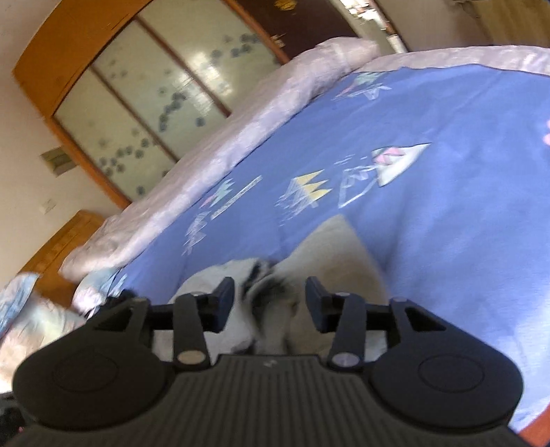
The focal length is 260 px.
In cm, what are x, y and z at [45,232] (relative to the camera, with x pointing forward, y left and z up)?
(124.8, 152.7, -6.2)

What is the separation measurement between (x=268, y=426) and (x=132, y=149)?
2.47m

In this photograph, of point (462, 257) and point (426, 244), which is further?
point (426, 244)

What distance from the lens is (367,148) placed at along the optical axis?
1.252ft

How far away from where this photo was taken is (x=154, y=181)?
221.4cm

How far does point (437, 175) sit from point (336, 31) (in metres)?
2.54

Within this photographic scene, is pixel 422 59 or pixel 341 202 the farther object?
pixel 422 59

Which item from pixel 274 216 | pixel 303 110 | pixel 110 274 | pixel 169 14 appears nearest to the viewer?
pixel 274 216

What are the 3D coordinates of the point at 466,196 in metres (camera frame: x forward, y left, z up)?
(0.191, -0.174, 0.024)

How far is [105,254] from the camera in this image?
1.07 metres

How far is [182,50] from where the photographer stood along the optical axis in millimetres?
1732

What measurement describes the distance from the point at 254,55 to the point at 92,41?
1487 mm

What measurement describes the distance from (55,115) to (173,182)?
1850 millimetres

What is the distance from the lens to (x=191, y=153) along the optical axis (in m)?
1.52

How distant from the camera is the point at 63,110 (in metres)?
1.70

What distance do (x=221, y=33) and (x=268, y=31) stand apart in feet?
1.38

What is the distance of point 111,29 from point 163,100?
897 millimetres

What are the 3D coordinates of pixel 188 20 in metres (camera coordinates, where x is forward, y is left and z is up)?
(1.612, 0.707, 1.696)

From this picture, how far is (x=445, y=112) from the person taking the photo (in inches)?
11.46

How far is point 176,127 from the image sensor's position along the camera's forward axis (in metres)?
2.03

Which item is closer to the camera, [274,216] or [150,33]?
[274,216]

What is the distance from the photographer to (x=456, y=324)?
0.13 m

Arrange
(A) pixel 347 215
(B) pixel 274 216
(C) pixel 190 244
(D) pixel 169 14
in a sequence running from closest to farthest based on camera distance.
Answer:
(A) pixel 347 215, (B) pixel 274 216, (C) pixel 190 244, (D) pixel 169 14
